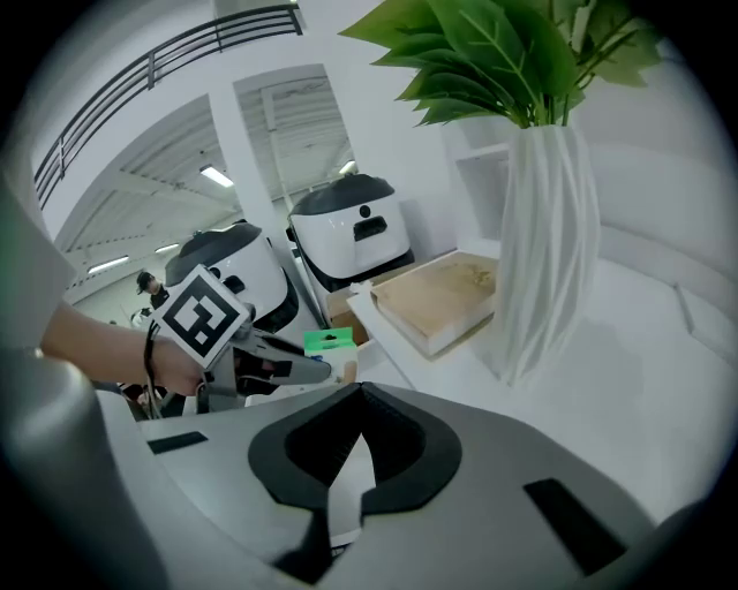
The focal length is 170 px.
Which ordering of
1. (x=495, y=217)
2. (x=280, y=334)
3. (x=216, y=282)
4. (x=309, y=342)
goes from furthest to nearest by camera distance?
1. (x=280, y=334)
2. (x=495, y=217)
3. (x=309, y=342)
4. (x=216, y=282)

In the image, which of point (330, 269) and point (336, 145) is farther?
point (336, 145)

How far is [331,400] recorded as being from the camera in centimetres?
8.1

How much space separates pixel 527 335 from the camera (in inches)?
3.84

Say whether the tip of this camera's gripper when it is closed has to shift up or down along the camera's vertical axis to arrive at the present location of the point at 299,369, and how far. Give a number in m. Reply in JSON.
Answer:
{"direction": "down", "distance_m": 0.029}

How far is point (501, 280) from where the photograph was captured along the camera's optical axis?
0.371ft

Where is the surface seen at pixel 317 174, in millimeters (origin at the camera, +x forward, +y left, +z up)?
(3970, 1308, 3222)

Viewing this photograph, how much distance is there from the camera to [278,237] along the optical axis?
4.046ft

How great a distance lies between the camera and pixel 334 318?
0.52 m

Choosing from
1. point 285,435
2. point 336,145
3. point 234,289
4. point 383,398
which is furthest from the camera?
point 336,145

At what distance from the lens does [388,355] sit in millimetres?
235

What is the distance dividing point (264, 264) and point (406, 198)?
32.90 inches

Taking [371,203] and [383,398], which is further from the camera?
[371,203]

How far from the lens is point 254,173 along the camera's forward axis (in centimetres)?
99.1

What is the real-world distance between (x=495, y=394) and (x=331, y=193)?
77.6cm

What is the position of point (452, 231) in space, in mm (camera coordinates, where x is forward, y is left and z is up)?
(737, -398, 304)

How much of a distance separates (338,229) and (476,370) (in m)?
0.68

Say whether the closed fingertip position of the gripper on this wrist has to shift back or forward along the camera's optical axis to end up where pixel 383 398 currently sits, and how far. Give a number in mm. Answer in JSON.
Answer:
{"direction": "back", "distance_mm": 24}

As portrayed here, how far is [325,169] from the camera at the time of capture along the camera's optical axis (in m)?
4.03

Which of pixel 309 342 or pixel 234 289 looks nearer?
pixel 309 342

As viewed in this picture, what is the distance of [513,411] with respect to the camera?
11.4cm

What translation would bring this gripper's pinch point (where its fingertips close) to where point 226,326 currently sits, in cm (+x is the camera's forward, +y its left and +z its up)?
(1.8, 11.4, 2.7)

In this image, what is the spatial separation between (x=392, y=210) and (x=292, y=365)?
785 millimetres

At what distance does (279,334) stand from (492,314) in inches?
31.71

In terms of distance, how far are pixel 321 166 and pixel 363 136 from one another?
3.92 meters

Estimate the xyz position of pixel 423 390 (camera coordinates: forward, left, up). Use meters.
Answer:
(0.170, -0.061, -0.102)

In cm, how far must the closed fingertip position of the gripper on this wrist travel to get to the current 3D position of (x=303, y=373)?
10.7
